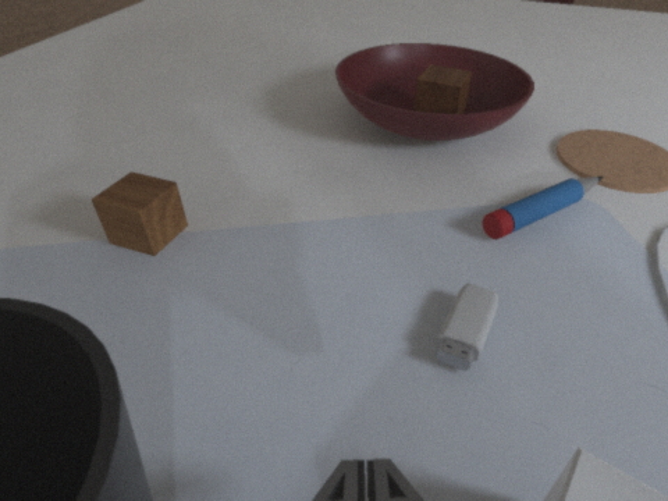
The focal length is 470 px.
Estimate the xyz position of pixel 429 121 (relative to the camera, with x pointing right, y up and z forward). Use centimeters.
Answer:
(6.6, 8.7, 31.5)

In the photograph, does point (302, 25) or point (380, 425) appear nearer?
point (380, 425)

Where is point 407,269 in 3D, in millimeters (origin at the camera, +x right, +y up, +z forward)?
(40, -10, 252)

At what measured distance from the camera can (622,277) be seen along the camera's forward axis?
243 mm

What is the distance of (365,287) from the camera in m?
0.242

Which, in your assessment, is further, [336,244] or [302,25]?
[302,25]

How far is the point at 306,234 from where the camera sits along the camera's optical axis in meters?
0.276

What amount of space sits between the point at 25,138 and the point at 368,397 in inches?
13.11

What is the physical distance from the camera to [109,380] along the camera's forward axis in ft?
0.292

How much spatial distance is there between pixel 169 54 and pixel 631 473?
536 millimetres

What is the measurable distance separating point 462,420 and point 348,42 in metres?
0.486

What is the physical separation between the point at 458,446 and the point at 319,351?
0.071 meters

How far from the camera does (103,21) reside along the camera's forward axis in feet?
1.991

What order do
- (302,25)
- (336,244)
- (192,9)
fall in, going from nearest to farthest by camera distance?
(336,244), (302,25), (192,9)

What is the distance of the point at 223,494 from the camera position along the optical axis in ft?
0.546

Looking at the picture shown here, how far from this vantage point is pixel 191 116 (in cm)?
39.9

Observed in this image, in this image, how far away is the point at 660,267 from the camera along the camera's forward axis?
9.60 inches

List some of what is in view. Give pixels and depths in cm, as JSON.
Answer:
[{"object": "block", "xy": [141, 213], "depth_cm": 24.6}, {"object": "bowl", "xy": [397, 88], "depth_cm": 42.3}, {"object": "plug", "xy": [466, 326], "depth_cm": 20.6}, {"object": "marker", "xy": [536, 206], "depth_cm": 27.0}, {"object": "coaster", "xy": [619, 160], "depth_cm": 33.2}]
